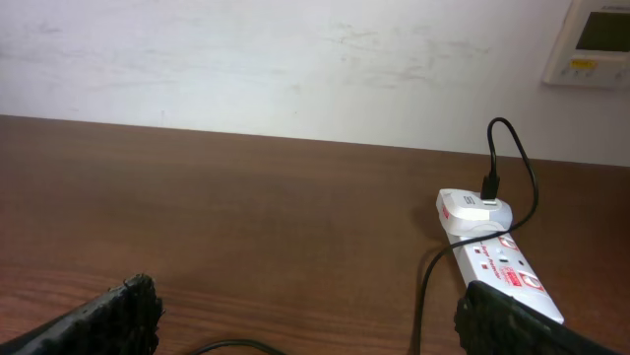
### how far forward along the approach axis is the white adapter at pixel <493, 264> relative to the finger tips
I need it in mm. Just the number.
177

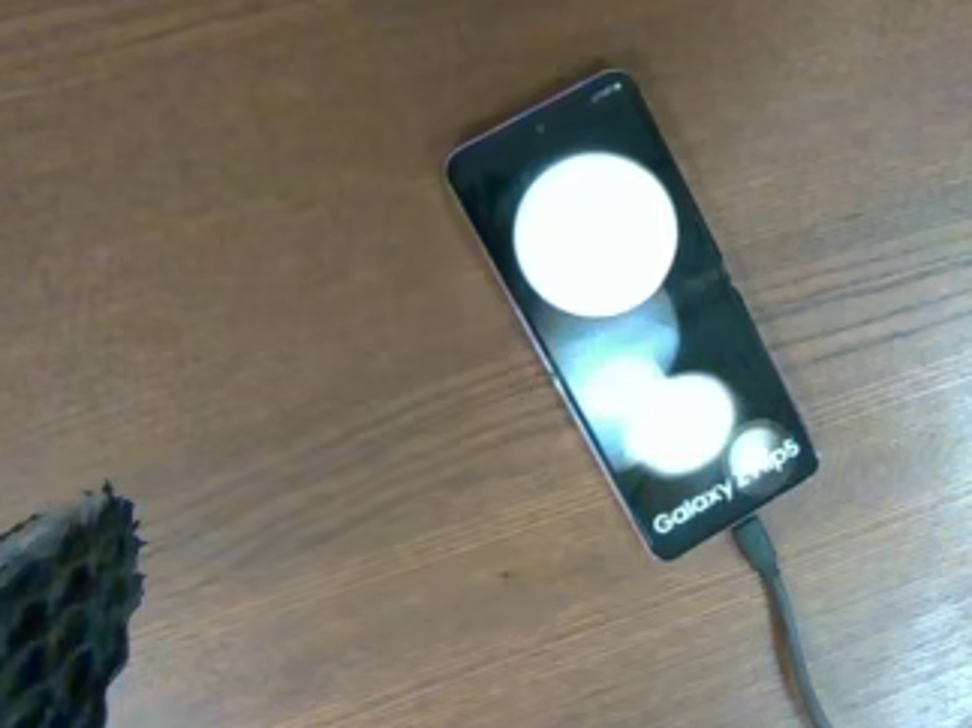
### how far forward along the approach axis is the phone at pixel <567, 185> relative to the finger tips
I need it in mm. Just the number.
229

